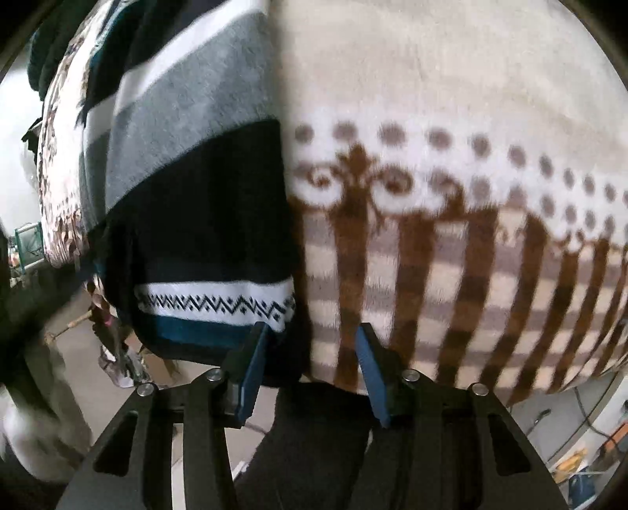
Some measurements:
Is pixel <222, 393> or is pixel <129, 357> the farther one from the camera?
pixel <129, 357>
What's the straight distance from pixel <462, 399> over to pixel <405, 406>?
21 millimeters
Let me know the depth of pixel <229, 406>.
68 millimeters
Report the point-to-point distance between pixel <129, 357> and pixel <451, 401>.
2120 millimeters
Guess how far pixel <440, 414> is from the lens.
52 millimeters
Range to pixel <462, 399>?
59 millimeters
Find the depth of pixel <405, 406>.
63 millimeters
